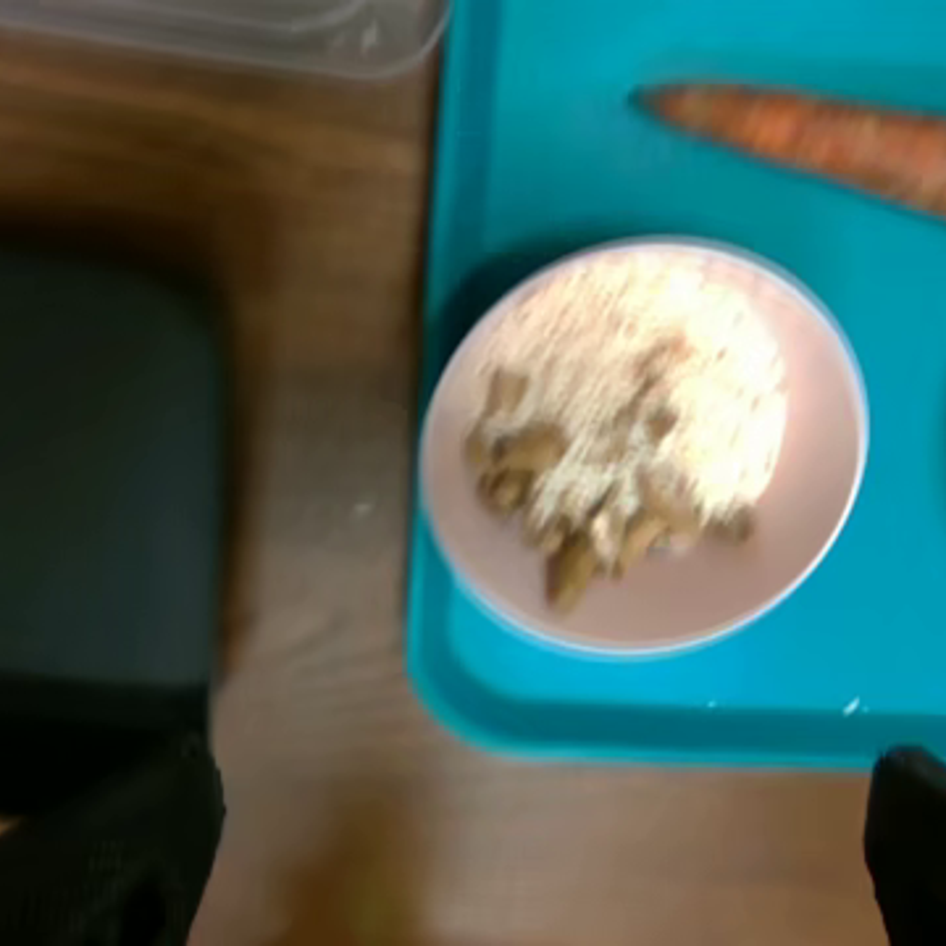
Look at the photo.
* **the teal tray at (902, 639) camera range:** 32 cm
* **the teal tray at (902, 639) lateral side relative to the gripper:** right
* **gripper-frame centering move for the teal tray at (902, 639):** 13 cm to the right; 12 cm down
